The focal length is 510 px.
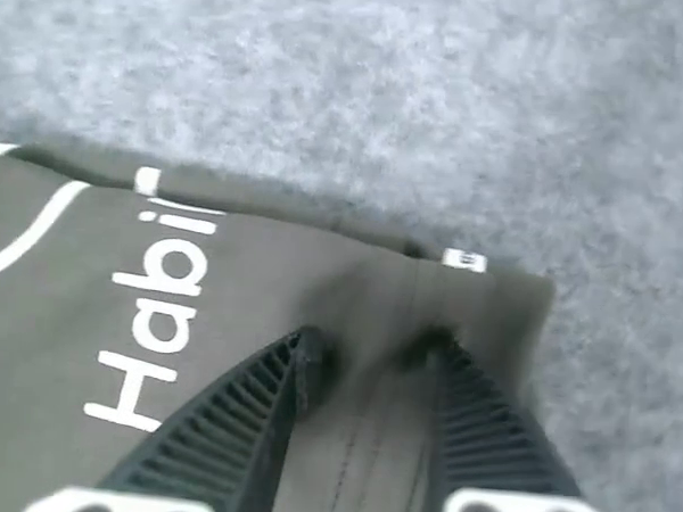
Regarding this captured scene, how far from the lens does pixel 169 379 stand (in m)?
0.134

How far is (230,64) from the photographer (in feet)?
0.454

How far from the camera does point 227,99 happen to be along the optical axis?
0.139 metres

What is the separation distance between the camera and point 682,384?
0.144 metres

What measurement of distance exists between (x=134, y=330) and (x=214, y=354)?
2.2 centimetres

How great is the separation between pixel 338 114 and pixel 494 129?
0.043 m

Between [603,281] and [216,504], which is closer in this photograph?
[216,504]

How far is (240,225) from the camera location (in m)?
0.132

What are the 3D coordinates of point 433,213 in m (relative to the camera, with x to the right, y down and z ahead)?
(0.025, -0.012, 0.141)

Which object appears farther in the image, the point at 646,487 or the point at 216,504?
the point at 646,487

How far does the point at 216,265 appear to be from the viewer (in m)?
0.133

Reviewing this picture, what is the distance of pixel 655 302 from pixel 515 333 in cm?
4.7

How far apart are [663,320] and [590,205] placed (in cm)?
3.9

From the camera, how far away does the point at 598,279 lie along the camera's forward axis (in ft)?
0.465

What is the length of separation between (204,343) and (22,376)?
1.88 inches

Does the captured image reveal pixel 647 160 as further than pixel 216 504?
Yes

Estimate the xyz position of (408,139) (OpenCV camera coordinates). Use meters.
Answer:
(0.018, -0.032, 0.140)

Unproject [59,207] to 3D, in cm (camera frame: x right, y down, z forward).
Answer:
(-7.2, -1.2, 13.4)

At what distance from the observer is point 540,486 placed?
0.081 metres

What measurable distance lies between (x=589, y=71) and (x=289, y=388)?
114mm

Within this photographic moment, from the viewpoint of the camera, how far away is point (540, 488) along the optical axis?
8.1 centimetres
